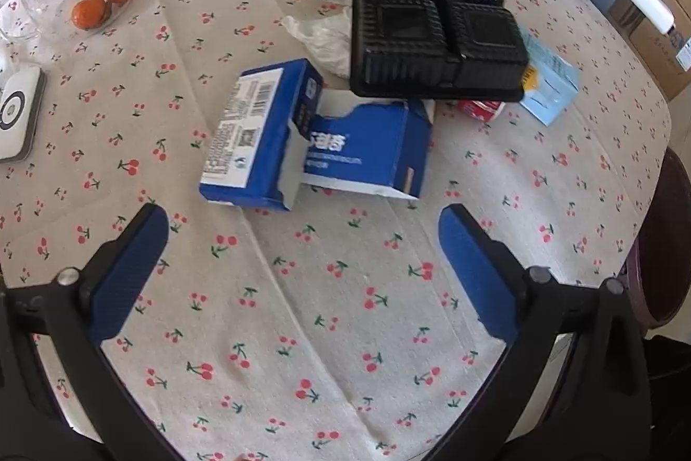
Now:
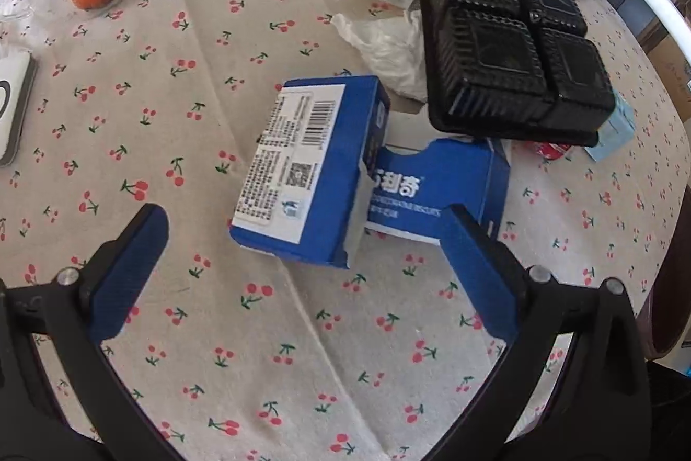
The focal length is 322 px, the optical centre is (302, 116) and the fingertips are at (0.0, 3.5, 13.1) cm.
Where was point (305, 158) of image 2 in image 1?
[252, 125]
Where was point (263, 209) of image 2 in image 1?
[222, 167]
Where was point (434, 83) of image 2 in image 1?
[355, 60]
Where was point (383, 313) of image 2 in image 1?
[332, 260]
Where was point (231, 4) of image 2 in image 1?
[203, 17]
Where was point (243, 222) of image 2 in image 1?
[208, 179]
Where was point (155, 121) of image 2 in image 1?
[144, 113]
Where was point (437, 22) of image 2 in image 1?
[359, 11]
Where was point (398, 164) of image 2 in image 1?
[329, 127]
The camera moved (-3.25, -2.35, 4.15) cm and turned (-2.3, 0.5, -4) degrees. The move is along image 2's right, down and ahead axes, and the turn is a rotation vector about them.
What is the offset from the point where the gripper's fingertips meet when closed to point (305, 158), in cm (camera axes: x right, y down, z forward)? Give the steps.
Match in image 1: (252, 125)
Lens distortion: small
Corrected for the turn = (252, 125) rotated by (2.3, -0.5, 4) degrees = (249, 108)
Parallax in x = 249 − 305 = -56 px
Pixels from centre = 249 − 302 = -53 px
Depth = (focal length × move right − pixels from centre × move ahead) ÷ parallax = (322 × (-3.25) − (-53) × 4.15) ÷ (-56) = (-1046.5 − (-219.95)) ÷ (-56) = -826.55 ÷ (-56) = 14.8 cm
Right of the camera = (x − centre x) × depth ÷ focal length = (305 − 302) × 14.8 ÷ 322 = 0.1 cm
Down from the camera = (y − centre y) × depth ÷ focal length = (158 − 116) × 14.8 ÷ 322 = 1.9 cm
Offset = (right, down, depth) − fingertips = (0.1, 1.9, 14.8) − (0.0, 3.5, 13.1) = (0.1, -1.6, 1.7) cm
Is that point where the fingertips would close? no
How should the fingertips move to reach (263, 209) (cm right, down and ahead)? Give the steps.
Match in image 1: (222, 167)
Lens distortion: small
Corrected for the turn = (222, 167) rotated by (2.3, -0.5, 4) degrees = (217, 148)
Parallax in y = 148 − 209 = -61 px
Pixels from centre = 148 − 116 = 32 px
Depth = (focal length × move down − pixels from centre × move ahead) ÷ parallax = (322 × (-2.35) − 32 × 4.15) ÷ (-61) = (-756.7 − 132.8) ÷ (-61) = -889.5 ÷ (-61) = 14.6 cm
Right of the camera = (x − centre x) × depth ÷ focal length = (263 − 302) × 14.6 ÷ 322 = -1.8 cm
Down from the camera = (y − centre y) × depth ÷ focal length = (209 − 116) × 14.6 ÷ 322 = 4.2 cm
Offset = (right, down, depth) − fingertips = (-1.8, 4.2, 14.6) − (0.0, 3.5, 13.1) = (-1.8, 0.7, 1.5) cm
Is that point where the fingertips would close? maybe
